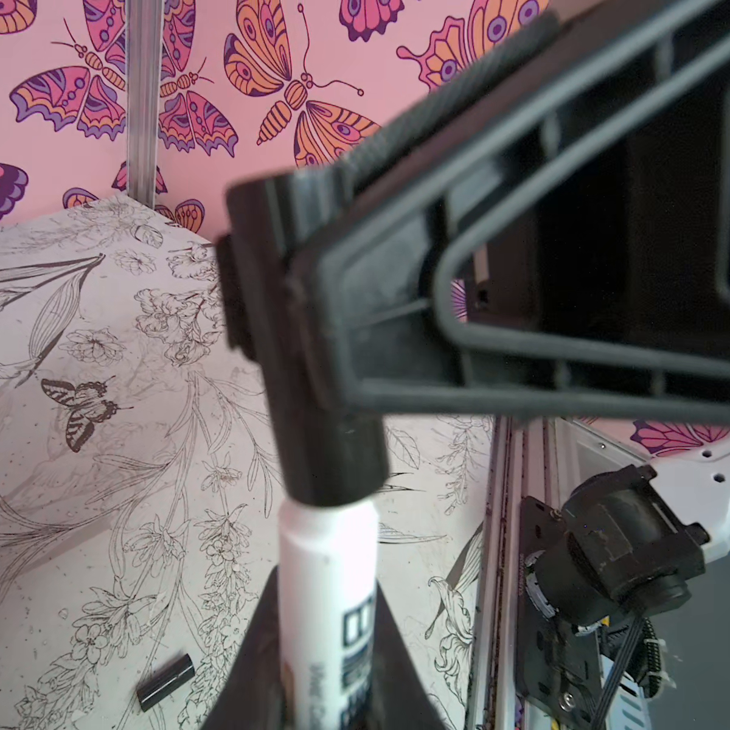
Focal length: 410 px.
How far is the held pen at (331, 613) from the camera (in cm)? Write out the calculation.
True size ≈ 1.4 cm
Opposite edges: (278, 613), (375, 613)
Size in the image = 375 - 278 = 97 px
Depth = focal length × true size / size in the image = 410 × 1.4 / 97 = 5.9 cm
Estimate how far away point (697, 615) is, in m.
0.43
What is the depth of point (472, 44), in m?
0.47
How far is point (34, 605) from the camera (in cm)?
27.9
